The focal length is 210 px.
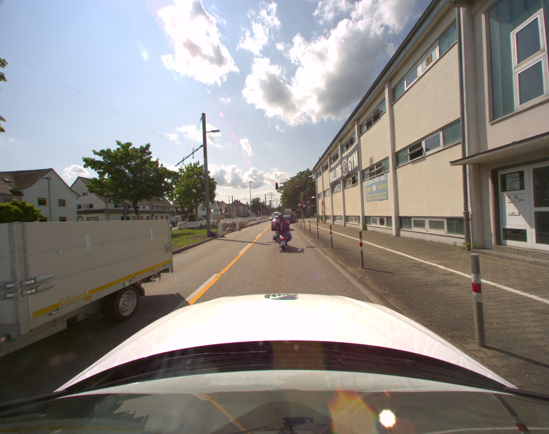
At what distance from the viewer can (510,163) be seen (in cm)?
534

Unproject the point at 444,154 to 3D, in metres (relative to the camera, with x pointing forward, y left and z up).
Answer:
(7.35, -5.96, 2.15)

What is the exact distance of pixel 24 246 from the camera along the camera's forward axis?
2.46 metres

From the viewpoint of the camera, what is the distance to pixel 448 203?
7.33 meters

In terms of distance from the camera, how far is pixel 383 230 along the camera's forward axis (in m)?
12.1

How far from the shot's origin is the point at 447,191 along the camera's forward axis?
7.33 meters

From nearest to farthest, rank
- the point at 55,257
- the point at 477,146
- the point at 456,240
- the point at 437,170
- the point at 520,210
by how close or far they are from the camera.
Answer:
the point at 55,257
the point at 520,210
the point at 477,146
the point at 456,240
the point at 437,170

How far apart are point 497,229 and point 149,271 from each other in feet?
28.7

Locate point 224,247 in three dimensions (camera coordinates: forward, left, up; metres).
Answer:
(10.84, 2.85, -1.66)

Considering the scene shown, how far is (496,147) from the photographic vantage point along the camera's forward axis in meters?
5.70

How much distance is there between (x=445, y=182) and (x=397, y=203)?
3139mm

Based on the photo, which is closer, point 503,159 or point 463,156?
point 503,159

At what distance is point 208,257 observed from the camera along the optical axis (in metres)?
8.34

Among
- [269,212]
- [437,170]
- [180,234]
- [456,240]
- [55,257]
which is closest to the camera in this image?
[55,257]

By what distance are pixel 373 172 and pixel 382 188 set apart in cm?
255

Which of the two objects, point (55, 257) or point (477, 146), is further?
point (477, 146)

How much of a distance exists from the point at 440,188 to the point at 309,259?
18.3 ft

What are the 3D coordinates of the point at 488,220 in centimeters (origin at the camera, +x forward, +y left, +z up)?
(602, -615, -13)

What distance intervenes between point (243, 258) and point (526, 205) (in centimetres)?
862

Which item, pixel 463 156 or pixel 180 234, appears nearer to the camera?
pixel 180 234

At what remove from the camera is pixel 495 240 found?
580cm

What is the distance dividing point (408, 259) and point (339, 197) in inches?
597

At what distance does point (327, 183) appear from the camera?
25.0 m
